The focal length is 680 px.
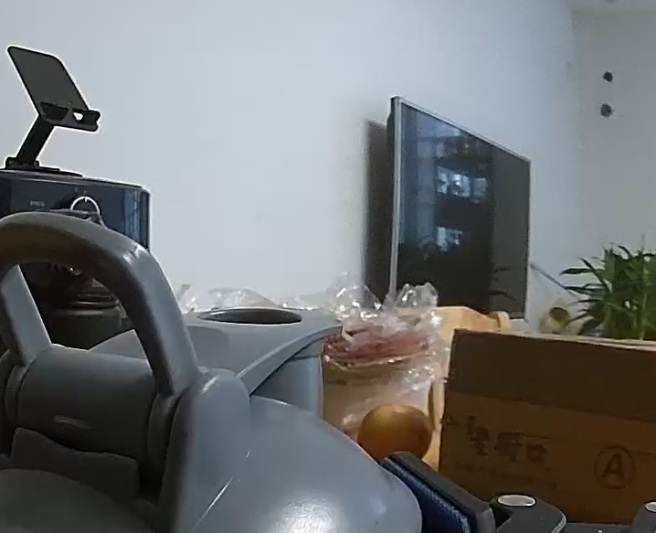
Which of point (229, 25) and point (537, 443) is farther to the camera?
point (229, 25)

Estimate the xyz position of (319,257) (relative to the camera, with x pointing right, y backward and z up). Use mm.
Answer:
(-20, -1595, 21)

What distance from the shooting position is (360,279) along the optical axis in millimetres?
1736

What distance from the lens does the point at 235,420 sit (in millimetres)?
92

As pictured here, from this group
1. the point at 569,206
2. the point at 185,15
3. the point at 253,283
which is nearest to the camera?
the point at 185,15

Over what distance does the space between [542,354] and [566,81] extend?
2788mm

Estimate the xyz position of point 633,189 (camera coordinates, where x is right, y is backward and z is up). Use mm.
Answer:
(1536, -3132, 385)

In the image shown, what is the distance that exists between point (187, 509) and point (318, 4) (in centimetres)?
162.1

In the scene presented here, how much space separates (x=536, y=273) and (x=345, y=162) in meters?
1.33

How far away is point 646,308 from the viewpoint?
1916 millimetres

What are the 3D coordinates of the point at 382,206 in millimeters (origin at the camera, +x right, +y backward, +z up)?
(145, -1785, 157)

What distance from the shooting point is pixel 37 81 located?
1.960 feet

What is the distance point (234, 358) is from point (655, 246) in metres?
3.41

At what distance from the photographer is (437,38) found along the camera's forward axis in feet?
6.61

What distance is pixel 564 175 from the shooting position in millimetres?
2962

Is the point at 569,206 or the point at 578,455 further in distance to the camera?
the point at 569,206

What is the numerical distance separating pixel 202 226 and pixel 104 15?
1.457 ft

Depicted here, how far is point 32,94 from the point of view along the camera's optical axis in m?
0.58

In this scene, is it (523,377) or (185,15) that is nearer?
(523,377)

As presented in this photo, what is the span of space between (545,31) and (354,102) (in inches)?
63.80

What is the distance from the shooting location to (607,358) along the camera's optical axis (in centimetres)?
56.0

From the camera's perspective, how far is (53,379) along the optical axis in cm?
9.1

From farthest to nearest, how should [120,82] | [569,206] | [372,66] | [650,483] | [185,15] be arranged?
[569,206]
[372,66]
[185,15]
[120,82]
[650,483]
